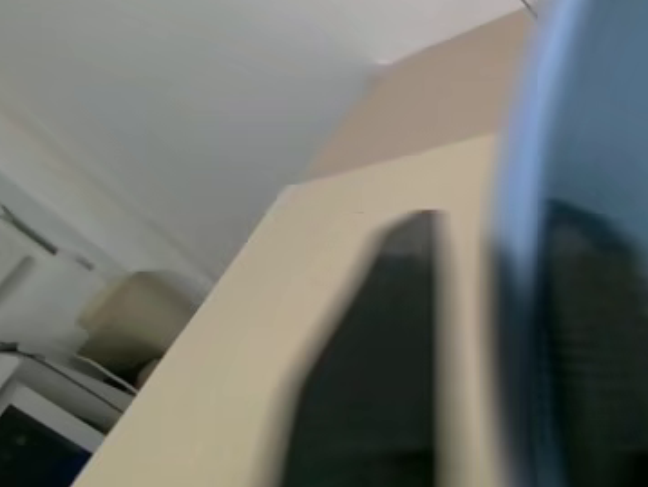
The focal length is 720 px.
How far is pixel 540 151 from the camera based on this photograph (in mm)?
81

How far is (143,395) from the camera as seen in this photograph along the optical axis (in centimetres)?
75.9

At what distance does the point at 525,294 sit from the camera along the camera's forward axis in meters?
0.076

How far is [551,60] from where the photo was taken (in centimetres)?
8.2

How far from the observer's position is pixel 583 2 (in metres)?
0.083

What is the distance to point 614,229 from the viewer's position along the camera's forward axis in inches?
3.15
